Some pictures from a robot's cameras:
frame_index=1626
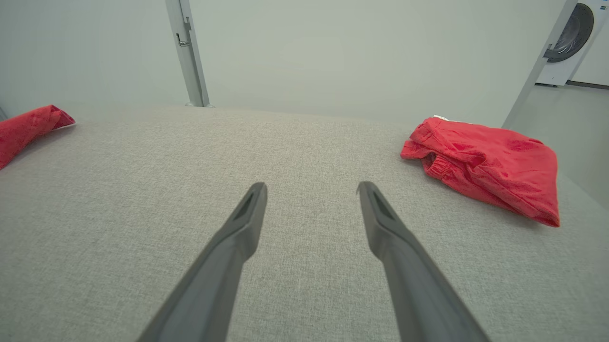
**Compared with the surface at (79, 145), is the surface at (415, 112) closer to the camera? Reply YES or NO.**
NO

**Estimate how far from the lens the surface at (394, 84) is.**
64.3 cm

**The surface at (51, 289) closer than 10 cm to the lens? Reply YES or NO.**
NO

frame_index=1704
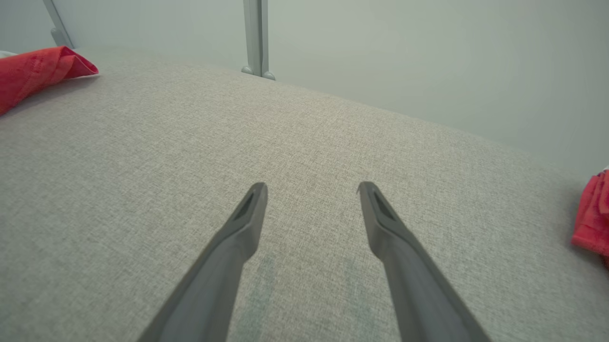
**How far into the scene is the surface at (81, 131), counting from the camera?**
19.7 cm

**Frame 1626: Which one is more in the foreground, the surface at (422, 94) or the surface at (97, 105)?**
the surface at (97, 105)

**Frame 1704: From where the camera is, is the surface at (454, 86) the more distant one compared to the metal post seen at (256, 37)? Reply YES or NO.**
NO

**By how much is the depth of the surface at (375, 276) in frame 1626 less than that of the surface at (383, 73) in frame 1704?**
34.7 cm

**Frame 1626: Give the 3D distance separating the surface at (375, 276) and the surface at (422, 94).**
61.3 cm

